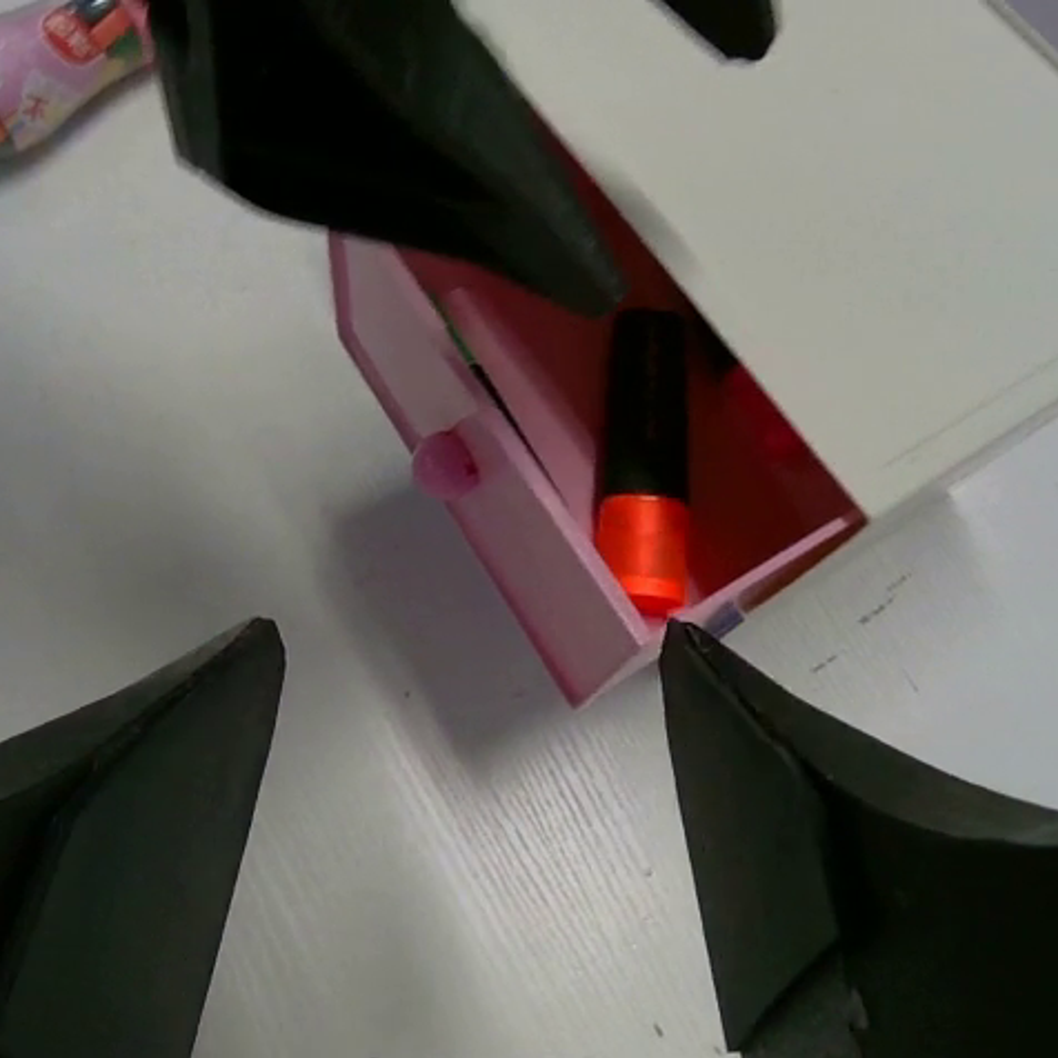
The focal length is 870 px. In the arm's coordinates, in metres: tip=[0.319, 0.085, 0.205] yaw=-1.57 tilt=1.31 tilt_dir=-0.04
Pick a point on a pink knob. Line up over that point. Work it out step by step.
Pink knob: at (445, 467)
Spot straight below the gripper: (410, 797)
Offset right in the picture ≈ -0.001 m
Offset up in the picture ≈ 0.071 m
Picture right, in the arm's axes = (cos(yaw), sin(yaw)) = (cos(-1.57), sin(-1.57)) = (0.001, -1.000)
Picture up, in the arm's axes = (-sin(yaw), cos(yaw)) = (1.000, 0.001)
Move = offset right × picture right + offset up × picture up = -0.001 × (0.001, -1.000) + 0.071 × (1.000, 0.001) = (0.071, 0.001) m
New position = tip + move = (0.319, 0.085) + (0.071, 0.001) = (0.390, 0.086) m
Length of the move = √(0.071² + 0.001²) = 0.071 m
Lined up before the move (within 0.02 m)? 0.071 ≥ 0.02, so no
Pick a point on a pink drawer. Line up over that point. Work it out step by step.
Pink drawer: at (514, 483)
Spot straight below the gripper: (410, 797)
Offset right in the picture ≈ 0.014 m
Offset up in the picture ≈ 0.056 m
Picture right, in the arm's axes = (cos(yaw), sin(yaw)) = (cos(-1.57), sin(-1.57)) = (0.001, -1.000)
Picture up, in the arm's axes = (-sin(yaw), cos(yaw)) = (1.000, 0.001)
Move = offset right × picture right + offset up × picture up = 0.014 × (0.001, -1.000) + 0.056 × (1.000, 0.001) = (0.056, -0.014) m
New position = tip + move = (0.319, 0.085) + (0.056, -0.014) = (0.375, 0.071) m
Length of the move = √(0.056² + (-0.014)²) = 0.058 m
Lined up before the move (within 0.02 m)? 0.058 ≥ 0.02, so no
